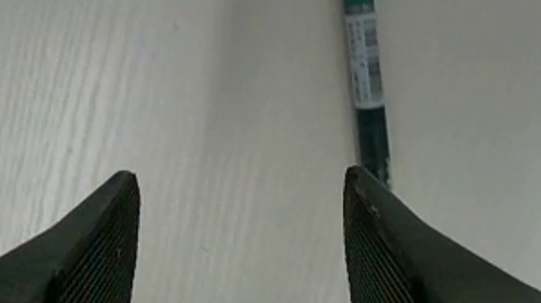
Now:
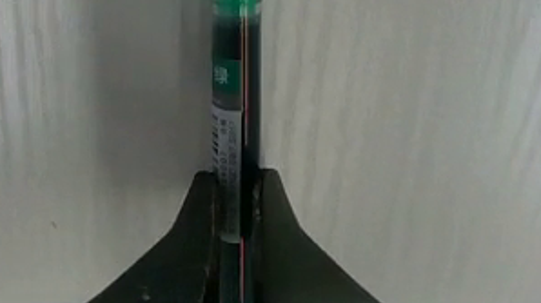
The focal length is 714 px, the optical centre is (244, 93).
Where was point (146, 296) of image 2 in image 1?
on the gripper
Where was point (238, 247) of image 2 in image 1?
on the gripper
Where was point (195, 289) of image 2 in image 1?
on the gripper
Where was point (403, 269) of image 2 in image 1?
out of view
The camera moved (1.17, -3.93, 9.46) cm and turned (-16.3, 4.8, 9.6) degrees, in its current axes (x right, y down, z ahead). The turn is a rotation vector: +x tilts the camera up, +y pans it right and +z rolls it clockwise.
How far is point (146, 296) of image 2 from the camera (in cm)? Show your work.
Same point in image 1: it moves with the camera, so can't triangulate
Depth by eye: about 8.2 cm
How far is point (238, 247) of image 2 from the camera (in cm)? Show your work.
Same point in image 1: it moves with the camera, so can't triangulate
Depth by eye: about 10.0 cm
